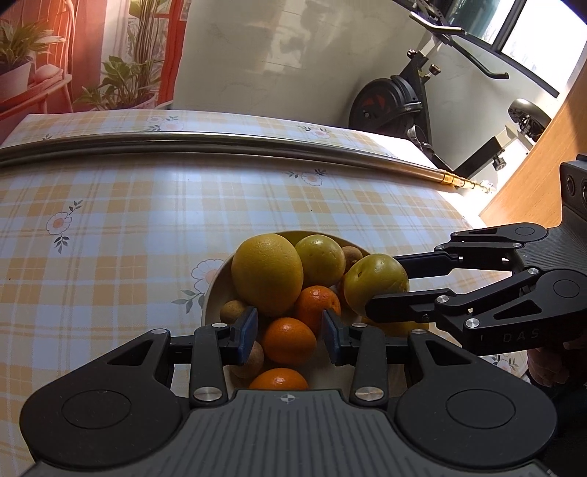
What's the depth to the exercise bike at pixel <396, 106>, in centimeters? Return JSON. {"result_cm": 108.9}
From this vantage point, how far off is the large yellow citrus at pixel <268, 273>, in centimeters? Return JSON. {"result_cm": 18.8}
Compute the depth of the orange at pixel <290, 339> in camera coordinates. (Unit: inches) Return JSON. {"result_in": 6.4}
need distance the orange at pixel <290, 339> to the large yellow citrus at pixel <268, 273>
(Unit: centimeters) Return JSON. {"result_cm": 4.9}
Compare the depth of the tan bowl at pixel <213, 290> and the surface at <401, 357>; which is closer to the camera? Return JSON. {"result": "surface at <401, 357>"}
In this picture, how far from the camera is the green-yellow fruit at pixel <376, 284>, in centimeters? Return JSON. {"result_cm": 16.9}
